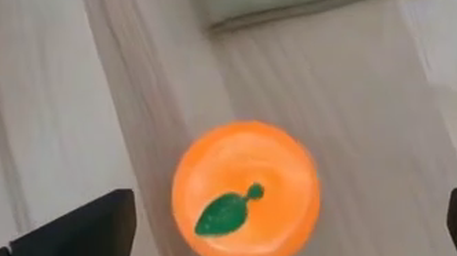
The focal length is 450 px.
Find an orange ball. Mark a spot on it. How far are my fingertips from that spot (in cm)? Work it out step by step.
Where the fingertips would meet: at (298, 213), depth ≈ 11.0 cm
Orange ball: at (245, 197), depth ≈ 14.8 cm
Ahead = object depth − fingertip depth = 14.8 − 11.0 = 3.8 cm
Right of the fingertips ≈ -1.4 cm
Down from the fingertips ≈ 0.2 cm
Straight-line distance = √(ahead² + right² + down²) = √(3.8² + (-1.4)² + 0.2²) = 4.1 cm
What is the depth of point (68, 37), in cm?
18.5
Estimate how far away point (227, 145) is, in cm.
15.4
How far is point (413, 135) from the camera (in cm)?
21.0
